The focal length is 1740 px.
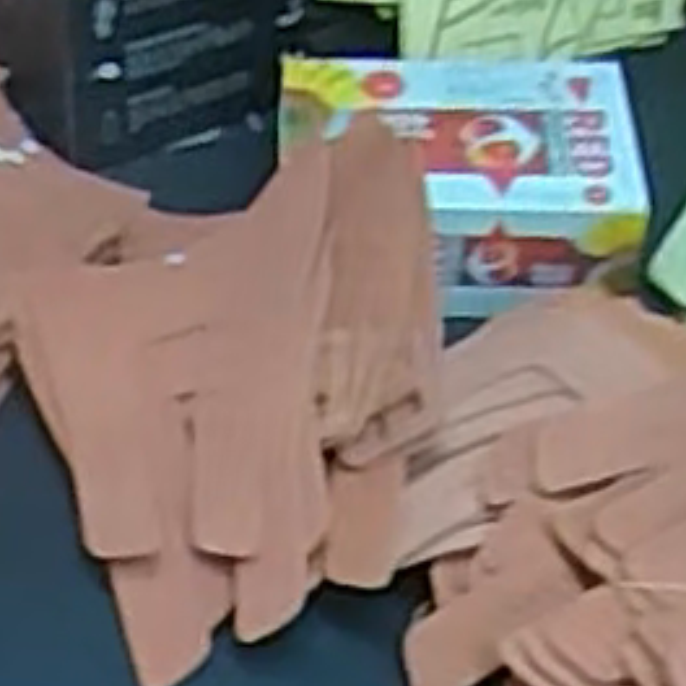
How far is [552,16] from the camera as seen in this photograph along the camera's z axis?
89.4cm

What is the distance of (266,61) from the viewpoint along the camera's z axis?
0.86 metres

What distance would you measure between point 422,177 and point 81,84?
18.2 cm

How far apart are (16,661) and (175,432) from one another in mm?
109

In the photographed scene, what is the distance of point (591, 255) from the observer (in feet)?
2.52

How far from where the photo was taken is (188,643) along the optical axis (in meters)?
0.65

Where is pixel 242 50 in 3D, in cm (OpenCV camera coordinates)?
(-4.9, -14.2, 85.2)

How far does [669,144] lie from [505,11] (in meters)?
0.10

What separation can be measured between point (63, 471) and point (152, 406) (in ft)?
0.14

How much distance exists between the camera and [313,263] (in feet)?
2.36

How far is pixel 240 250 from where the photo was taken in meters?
0.74

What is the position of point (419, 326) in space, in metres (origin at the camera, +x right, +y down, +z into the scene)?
(0.031, -0.007, 0.719)

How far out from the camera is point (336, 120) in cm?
78.1

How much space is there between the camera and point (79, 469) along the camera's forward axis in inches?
27.17

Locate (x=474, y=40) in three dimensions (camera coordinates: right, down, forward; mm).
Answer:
(65, -151, 878)

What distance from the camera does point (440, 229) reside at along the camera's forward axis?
75.7cm
